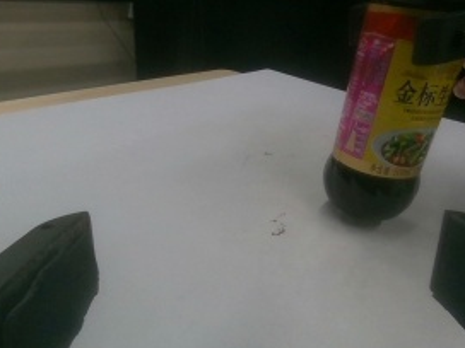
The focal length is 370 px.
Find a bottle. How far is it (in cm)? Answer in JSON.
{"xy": [399, 91], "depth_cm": 21.8}
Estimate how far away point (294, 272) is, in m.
0.224
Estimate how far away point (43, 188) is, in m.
0.269
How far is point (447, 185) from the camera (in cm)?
35.5
